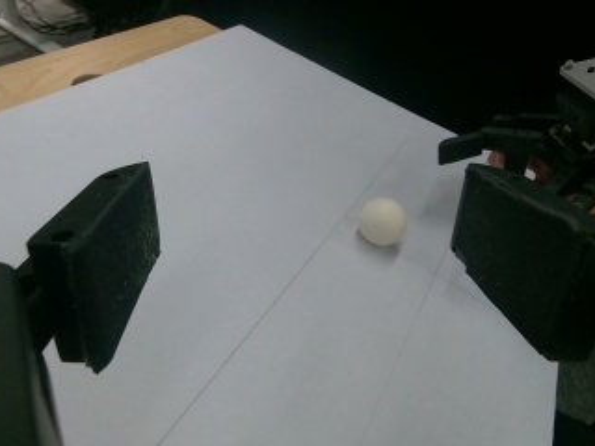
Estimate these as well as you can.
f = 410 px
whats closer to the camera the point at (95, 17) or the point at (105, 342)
the point at (105, 342)
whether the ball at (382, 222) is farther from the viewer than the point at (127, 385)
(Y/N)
Y
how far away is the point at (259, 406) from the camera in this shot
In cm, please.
23.6 centimetres
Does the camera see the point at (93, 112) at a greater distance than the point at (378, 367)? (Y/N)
Y
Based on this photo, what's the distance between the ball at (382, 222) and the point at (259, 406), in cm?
16.9 centimetres
